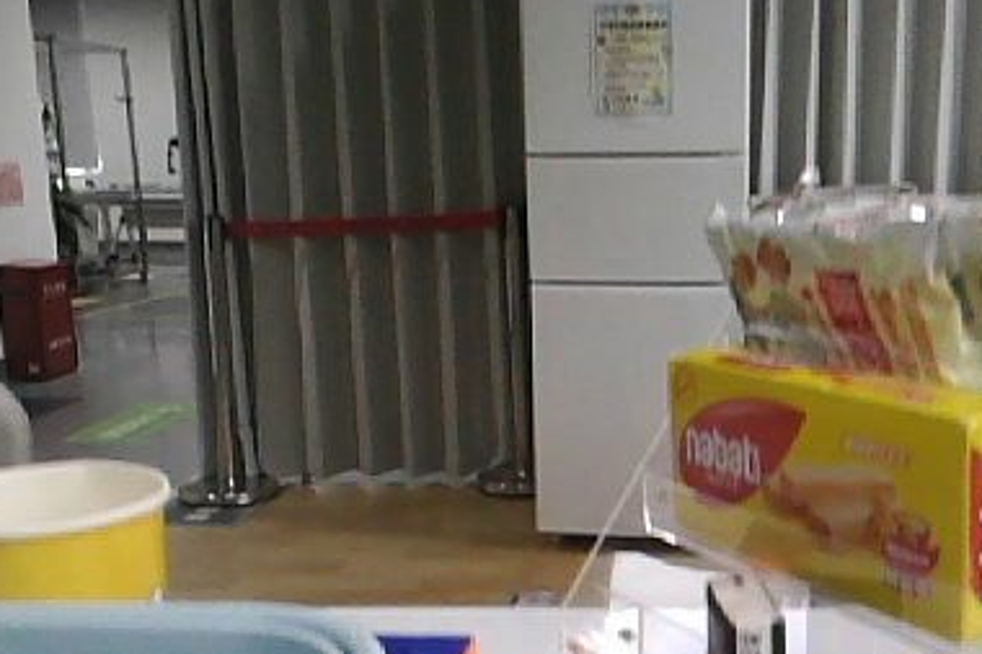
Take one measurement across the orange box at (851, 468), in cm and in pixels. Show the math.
Real span: about 9.5 cm
Edges: (830, 592), (867, 375)
Span in the image = sqrt((867 - 830)^2 + (592 - 375)^2) = 220 px
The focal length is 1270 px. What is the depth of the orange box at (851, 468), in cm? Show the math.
Distance = focal length * real span / span in the image = 1270 * 9.5 / 220 = 54.8 cm
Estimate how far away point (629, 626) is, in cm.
67.5
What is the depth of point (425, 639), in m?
0.655
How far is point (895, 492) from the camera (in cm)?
51.1
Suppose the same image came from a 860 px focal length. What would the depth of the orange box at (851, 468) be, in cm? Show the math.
Distance = focal length * real span / span in the image = 860 * 9.5 / 220 = 37.1 cm
